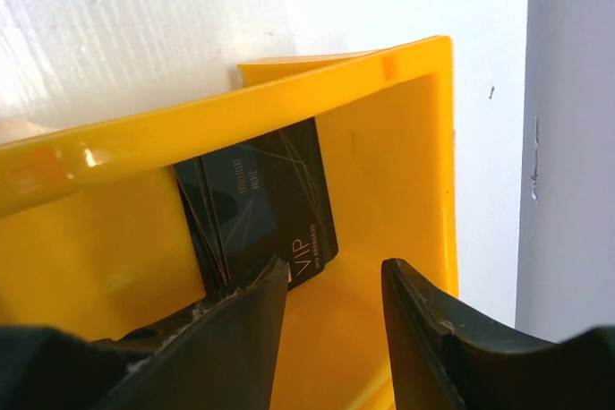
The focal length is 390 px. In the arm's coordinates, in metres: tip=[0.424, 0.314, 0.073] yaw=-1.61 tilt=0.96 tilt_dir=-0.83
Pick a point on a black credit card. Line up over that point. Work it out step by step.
Black credit card: at (268, 210)
Spot straight below the gripper: (267, 235)
Gap right in the image ~ 0.001 m
Gap up in the image ~ 0.011 m
Image right, in the arm's axes = (cos(yaw), sin(yaw)) = (cos(-1.61), sin(-1.61)) = (-0.039, -0.999)
Image up, in the arm's axes = (-sin(yaw), cos(yaw)) = (0.999, -0.039)
Move = gap right * image right + gap up * image up = 0.001 * (-0.039, -0.999) + 0.011 * (0.999, -0.039) = (0.011, -0.001) m
New position = tip + move = (0.424, 0.314) + (0.011, -0.001) = (0.435, 0.313) m
Distance to move = sqrt(0.011**2 + (-0.001)**2) = 0.011 m
Lined up before moving (within 0.02 m)? 0.011 < 0.02, so yes
